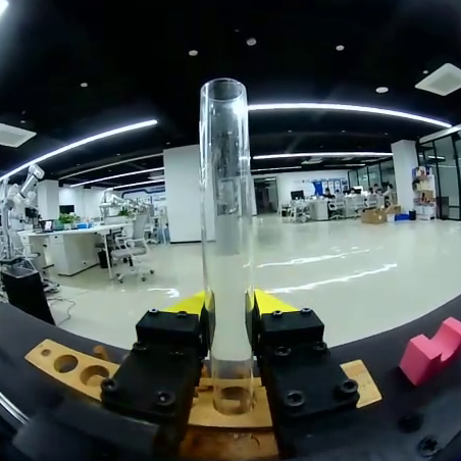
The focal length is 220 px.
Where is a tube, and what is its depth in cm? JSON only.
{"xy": [225, 188], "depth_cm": 9.7}
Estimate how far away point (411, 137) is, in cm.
447.3
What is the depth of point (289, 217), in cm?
555.6
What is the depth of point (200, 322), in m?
0.09
